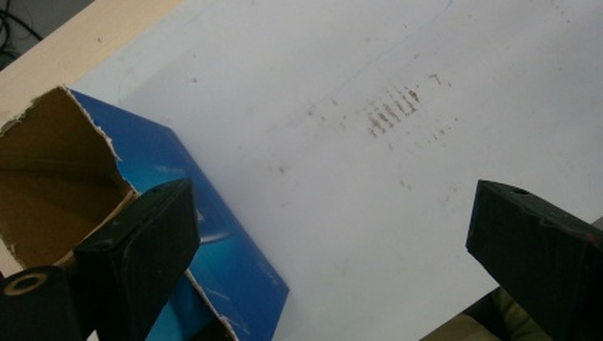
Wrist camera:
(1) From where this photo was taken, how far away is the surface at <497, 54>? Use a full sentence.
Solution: The surface at <497, 54> lies at roughly 362 mm from the camera.
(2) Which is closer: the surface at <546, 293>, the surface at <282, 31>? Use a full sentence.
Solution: Comparing the surface at <546, 293> and the surface at <282, 31>, the smaller distance from the camera belongs to the surface at <546, 293>.
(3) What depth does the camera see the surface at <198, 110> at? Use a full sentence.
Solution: Judging by eye, the surface at <198, 110> is 382 mm from the camera.
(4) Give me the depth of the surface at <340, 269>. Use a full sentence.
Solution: From the lens, the surface at <340, 269> is about 366 mm away.
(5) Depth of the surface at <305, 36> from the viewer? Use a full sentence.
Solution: The distance between the lens and the surface at <305, 36> is 376 mm.
